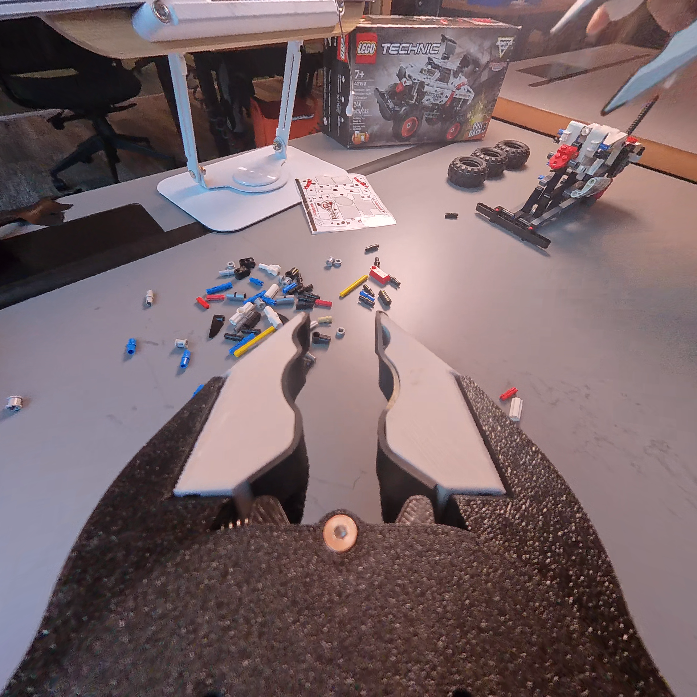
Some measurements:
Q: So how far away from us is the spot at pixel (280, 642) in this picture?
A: 40 mm
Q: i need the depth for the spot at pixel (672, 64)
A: 221 mm
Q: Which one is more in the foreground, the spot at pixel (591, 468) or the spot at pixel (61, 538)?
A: the spot at pixel (61, 538)
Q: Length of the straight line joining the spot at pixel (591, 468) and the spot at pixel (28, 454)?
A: 361 mm
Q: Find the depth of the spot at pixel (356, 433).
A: 201 mm
